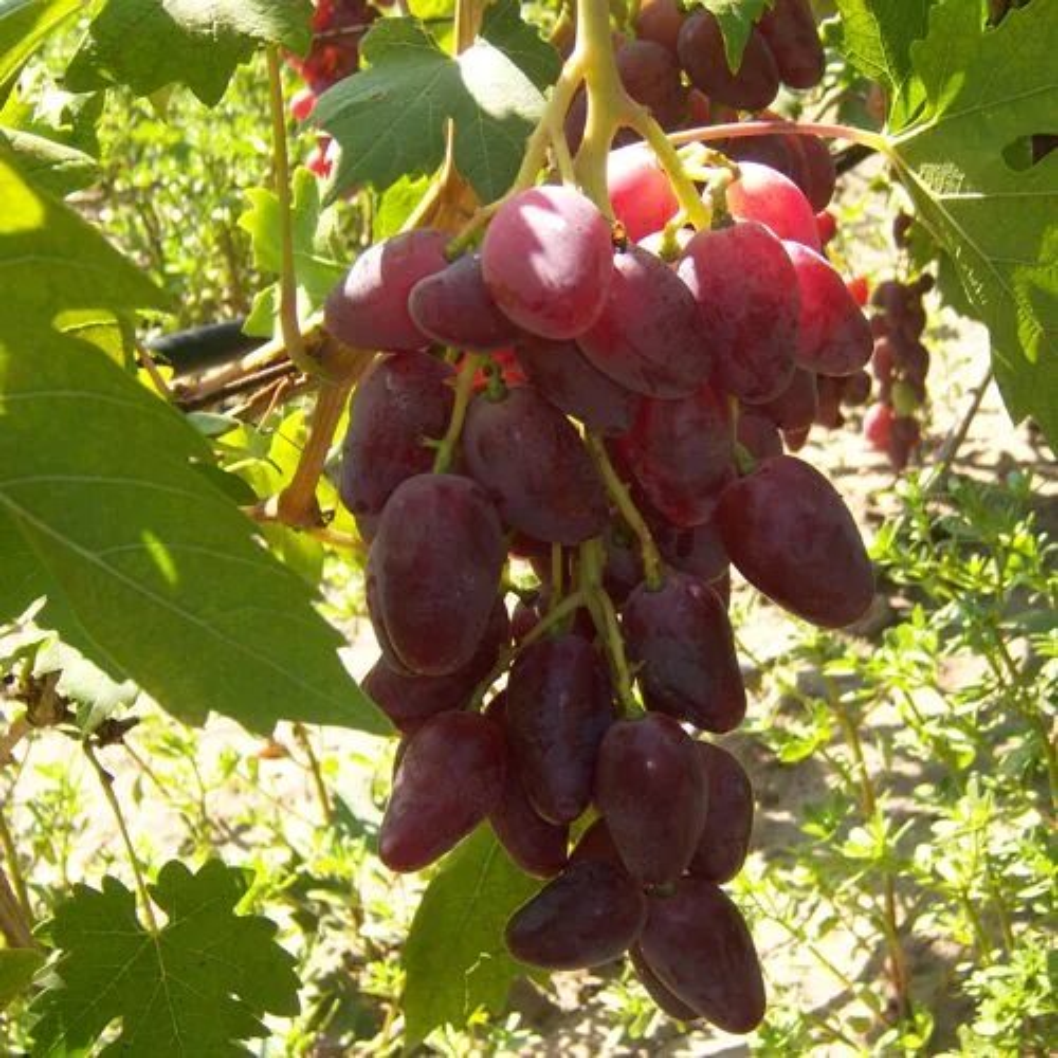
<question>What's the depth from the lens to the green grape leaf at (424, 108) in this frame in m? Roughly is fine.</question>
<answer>About 0.51 m.</answer>
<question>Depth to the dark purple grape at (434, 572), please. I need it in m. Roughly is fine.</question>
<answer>About 0.44 m.</answer>
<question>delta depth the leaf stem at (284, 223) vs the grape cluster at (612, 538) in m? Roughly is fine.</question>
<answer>Something like 0.08 m.</answer>
